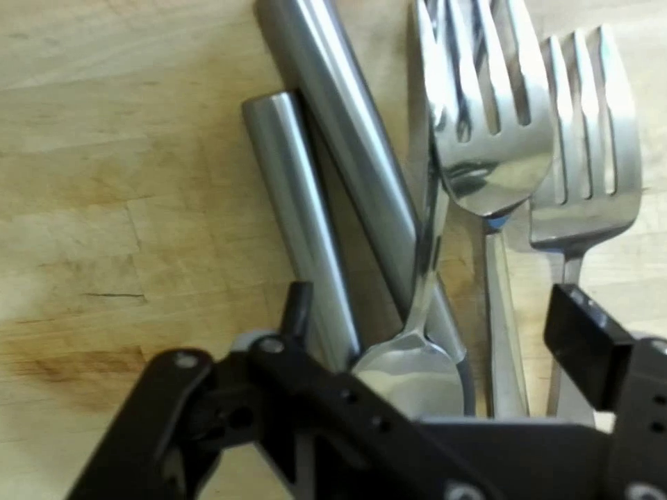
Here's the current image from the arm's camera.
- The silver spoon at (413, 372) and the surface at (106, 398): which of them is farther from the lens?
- The surface at (106, 398), I'd say.
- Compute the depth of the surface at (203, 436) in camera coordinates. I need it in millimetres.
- Approximately 112 millimetres.
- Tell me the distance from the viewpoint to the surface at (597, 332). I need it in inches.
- Roughly 5.2 inches from the viewpoint.
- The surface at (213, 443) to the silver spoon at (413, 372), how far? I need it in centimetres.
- Around 10.3 centimetres, point to point.
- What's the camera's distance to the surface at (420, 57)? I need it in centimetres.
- About 17.2 centimetres.
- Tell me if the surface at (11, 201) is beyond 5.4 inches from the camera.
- yes
